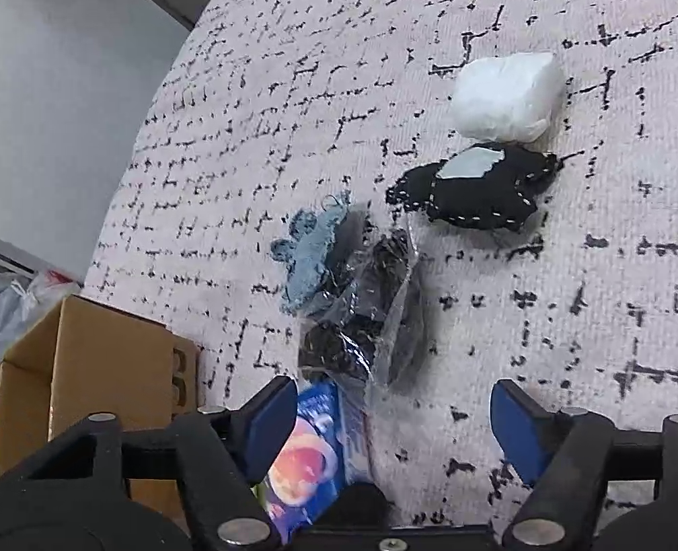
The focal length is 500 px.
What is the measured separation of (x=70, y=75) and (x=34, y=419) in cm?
128.0

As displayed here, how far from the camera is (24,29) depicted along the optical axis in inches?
43.50

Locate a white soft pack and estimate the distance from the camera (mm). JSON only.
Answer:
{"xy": [510, 95], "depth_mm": 186}

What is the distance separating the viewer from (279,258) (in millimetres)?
277

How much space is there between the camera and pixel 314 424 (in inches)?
7.71

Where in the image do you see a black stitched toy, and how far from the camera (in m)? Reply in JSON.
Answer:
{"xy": [479, 192], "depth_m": 0.175}

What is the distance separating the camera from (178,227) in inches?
15.37

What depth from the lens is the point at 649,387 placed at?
5.35 inches

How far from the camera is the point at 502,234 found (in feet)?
0.618

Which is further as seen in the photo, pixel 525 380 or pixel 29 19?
pixel 29 19

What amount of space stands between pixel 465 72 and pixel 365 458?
17.1 cm

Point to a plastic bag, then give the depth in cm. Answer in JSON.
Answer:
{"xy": [15, 300], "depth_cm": 132.4}

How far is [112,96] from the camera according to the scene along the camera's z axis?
1367 mm

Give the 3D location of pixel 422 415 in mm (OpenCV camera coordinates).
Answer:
(31, 54, 187)

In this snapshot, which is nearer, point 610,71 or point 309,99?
point 610,71

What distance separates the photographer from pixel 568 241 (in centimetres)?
16.8

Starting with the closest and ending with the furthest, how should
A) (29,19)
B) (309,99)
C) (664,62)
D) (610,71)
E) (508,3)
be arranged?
(664,62) < (610,71) < (508,3) < (309,99) < (29,19)

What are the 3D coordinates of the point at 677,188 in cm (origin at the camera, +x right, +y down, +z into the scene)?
(11.7, -3.0, 14.5)

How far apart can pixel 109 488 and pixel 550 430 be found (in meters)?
0.081

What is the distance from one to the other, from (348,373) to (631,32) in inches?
7.54
